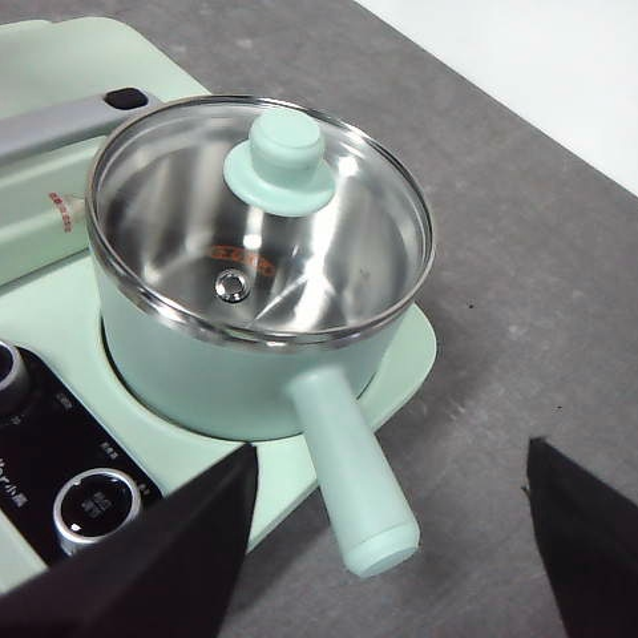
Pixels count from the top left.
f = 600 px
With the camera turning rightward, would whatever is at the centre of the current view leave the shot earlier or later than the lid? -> Later
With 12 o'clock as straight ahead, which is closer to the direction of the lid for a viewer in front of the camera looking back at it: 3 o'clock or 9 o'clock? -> 3 o'clock
